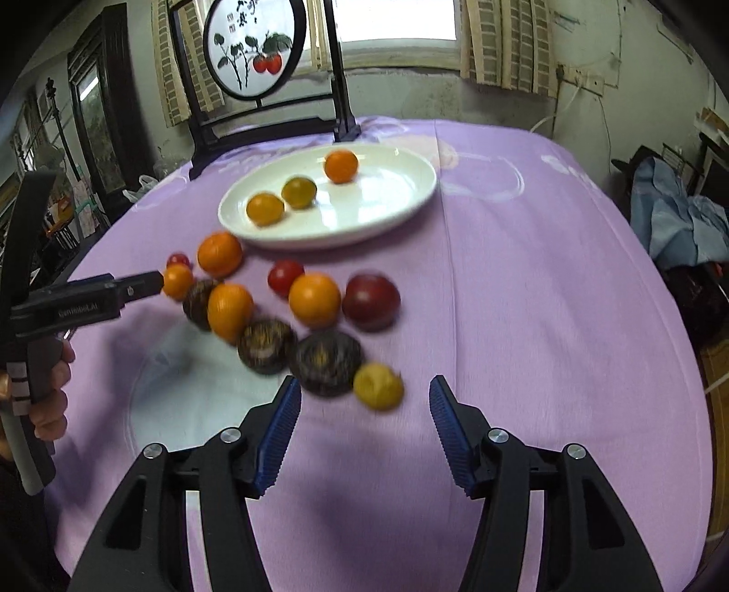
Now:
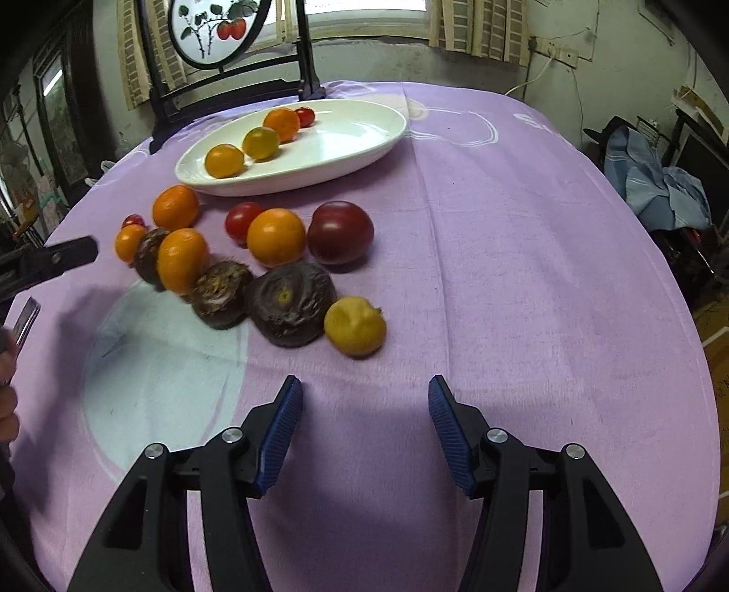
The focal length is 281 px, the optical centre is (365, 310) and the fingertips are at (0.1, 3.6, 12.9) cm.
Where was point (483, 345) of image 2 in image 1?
[485, 406]
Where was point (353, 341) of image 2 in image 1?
[376, 401]
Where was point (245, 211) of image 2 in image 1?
[286, 269]
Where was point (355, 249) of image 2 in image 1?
[382, 316]
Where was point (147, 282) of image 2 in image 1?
[195, 324]
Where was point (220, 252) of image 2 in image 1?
[262, 303]
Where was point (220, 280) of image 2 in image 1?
[266, 337]
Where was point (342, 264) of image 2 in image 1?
[370, 327]
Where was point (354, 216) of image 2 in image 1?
[383, 288]
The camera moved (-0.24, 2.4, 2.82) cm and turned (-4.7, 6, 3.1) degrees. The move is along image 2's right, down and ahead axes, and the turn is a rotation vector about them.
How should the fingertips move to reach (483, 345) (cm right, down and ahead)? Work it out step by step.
Match in image 1: (485, 406)
Lens distortion: too large to triangulate
Estimated depth ≈ 13.5 cm
Right of the camera ≈ 6.1 cm
Down from the camera ≈ 1.8 cm
Offset = (right, down, depth) - fingertips = (6.1, 1.8, 13.5) - (0.1, 3.6, 12.9) = (6.0, -1.8, 0.6) cm
Between the fingers? no
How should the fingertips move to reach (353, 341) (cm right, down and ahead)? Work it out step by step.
Match in image 1: (376, 401)
Lens distortion: too large to triangulate
Estimated depth ≈ 12.2 cm
Right of the camera = (x - centre x) × depth / focal length = (353 - 365) × 12.2 / 281 = -0.5 cm
Down from the camera = (y - centre y) × depth / focal length = (341 - 310) × 12.2 / 281 = 1.3 cm
Offset = (right, down, depth) - fingertips = (-0.5, 1.3, 12.2) - (0.1, 3.6, 12.9) = (-0.6, -2.3, -0.7) cm
Between the fingers? no
